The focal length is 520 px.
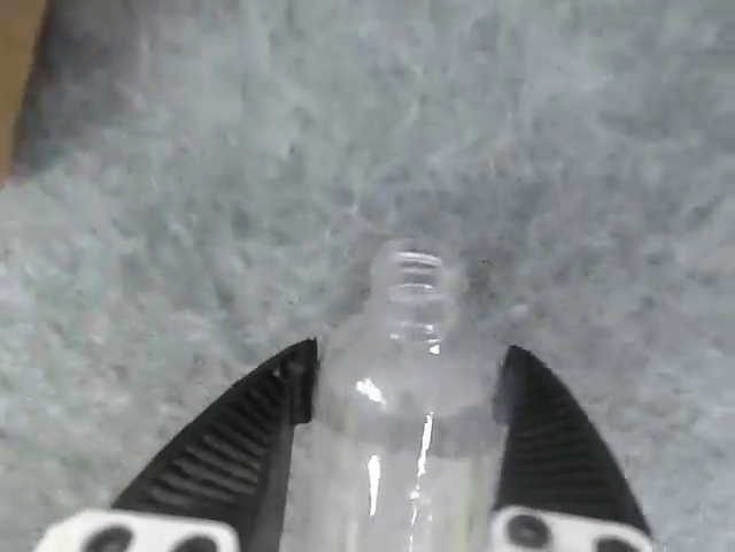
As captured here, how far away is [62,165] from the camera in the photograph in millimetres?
115

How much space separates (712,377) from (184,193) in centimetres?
13.9

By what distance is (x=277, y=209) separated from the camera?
11.9cm

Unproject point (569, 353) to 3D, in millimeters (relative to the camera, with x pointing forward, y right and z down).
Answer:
(132, 49, 20)

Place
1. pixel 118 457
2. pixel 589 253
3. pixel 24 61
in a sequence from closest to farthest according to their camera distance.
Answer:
pixel 24 61 → pixel 589 253 → pixel 118 457

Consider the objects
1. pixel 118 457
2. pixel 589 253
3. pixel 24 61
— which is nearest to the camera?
pixel 24 61

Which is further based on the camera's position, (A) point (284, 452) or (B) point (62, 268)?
(B) point (62, 268)

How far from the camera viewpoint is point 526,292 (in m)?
0.126

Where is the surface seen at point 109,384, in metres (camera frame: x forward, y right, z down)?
(0.136, -0.070, 0.028)

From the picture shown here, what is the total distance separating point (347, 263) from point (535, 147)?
5.0 cm

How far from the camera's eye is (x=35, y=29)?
0.324ft

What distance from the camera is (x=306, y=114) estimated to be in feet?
0.365

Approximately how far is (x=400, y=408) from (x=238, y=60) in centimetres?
8.7

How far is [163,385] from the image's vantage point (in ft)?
0.446

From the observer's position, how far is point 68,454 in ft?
0.473

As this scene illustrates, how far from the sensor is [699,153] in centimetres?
11.4

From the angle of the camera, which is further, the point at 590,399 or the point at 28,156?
the point at 590,399

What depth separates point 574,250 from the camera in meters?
0.122

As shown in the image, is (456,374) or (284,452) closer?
(284,452)

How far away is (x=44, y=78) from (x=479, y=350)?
4.48 inches

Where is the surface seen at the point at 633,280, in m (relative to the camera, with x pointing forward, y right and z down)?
(0.125, 0.061, 0.001)

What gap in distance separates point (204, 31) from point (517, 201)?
2.97 inches

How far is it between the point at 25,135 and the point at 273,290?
6.3cm
